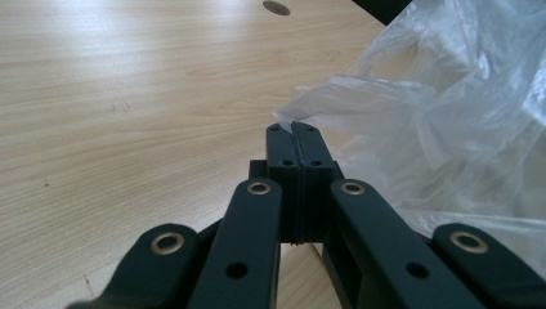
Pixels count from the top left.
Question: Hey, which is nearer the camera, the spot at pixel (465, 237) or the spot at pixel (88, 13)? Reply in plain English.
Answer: Of the spot at pixel (465, 237) and the spot at pixel (88, 13), the camera is closer to the spot at pixel (465, 237).

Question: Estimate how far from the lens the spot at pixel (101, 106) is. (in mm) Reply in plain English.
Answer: The z-distance from the camera to the spot at pixel (101, 106) is 229 mm.

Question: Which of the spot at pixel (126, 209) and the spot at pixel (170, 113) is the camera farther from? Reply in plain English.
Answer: Measured from the camera, the farther of the spot at pixel (126, 209) and the spot at pixel (170, 113) is the spot at pixel (170, 113).

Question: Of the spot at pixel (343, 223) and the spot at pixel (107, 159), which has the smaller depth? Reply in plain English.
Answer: Weighing the spot at pixel (343, 223) against the spot at pixel (107, 159) for camera distance, the nearer is the spot at pixel (343, 223).

